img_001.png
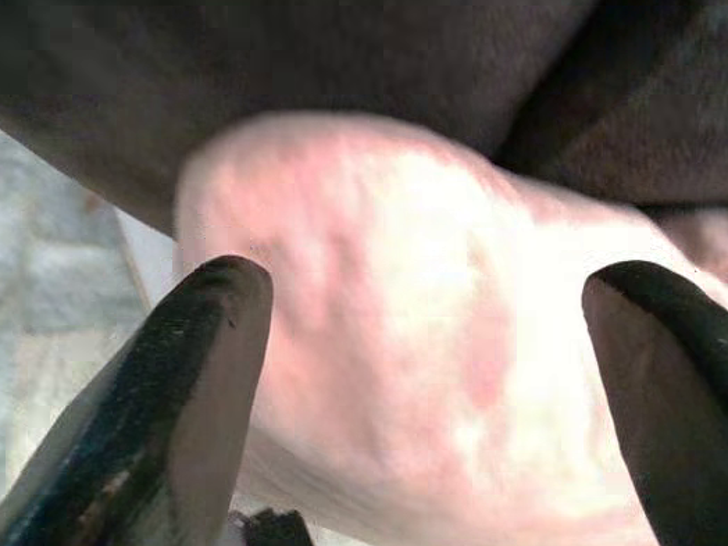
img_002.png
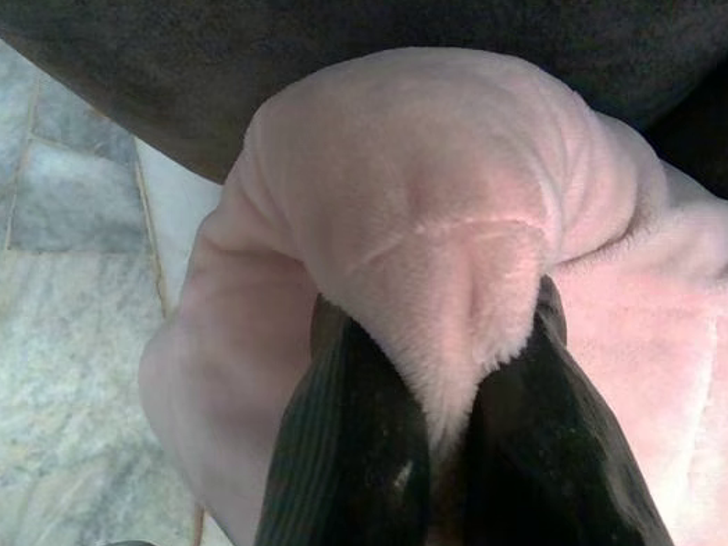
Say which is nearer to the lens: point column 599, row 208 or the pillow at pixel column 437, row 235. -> pillow at pixel column 437, row 235
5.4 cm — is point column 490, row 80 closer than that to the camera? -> no
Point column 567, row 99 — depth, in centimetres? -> 10.7
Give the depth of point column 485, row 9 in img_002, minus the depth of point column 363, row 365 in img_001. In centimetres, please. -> -4.8
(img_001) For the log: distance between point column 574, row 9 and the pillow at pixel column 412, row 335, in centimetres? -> 9.5
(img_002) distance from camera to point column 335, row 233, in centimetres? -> 6.4
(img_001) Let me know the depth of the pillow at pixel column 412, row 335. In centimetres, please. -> 14.9
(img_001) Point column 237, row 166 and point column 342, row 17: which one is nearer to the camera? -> point column 342, row 17
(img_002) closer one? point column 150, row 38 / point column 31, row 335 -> point column 150, row 38
